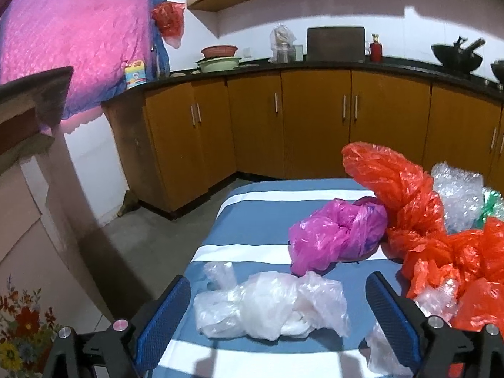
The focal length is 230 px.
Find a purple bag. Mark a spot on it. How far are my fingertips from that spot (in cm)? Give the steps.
Where the fingertips would meet: at (278, 271), depth: about 13.1 cm
Purple bag: at (342, 231), depth: about 22.5 cm
Ahead = object depth - fingertip depth = 22.5 - 13.1 = 9.4 cm
Right of the fingertips: about 6.4 cm
Down from the fingertips: about -1.5 cm
Distance = sqrt(ahead^2 + right^2 + down^2) = sqrt(9.4^2 + 6.4^2 + (-1.5)^2) = 11.5 cm
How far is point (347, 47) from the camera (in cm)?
119.5
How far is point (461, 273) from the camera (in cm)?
15.1
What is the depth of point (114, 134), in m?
1.154
